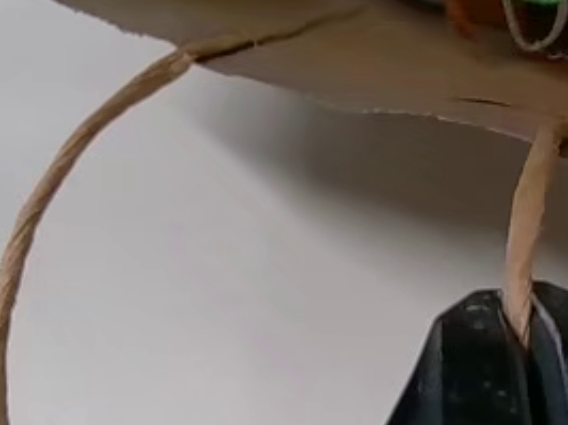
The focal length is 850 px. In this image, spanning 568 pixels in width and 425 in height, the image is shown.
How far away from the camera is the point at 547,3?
0.177 metres

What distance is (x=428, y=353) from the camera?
0.252 ft

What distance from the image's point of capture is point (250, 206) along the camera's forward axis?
0.235 m

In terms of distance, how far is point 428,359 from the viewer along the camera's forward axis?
76mm

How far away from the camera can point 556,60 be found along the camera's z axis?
0.179 m

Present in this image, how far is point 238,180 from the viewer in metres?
0.242

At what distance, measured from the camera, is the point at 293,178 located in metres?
0.235

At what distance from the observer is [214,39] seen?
0.164 meters

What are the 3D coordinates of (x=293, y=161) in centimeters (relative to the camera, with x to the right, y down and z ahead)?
(0.3, -1.4, 23.8)

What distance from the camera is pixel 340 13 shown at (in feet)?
0.638
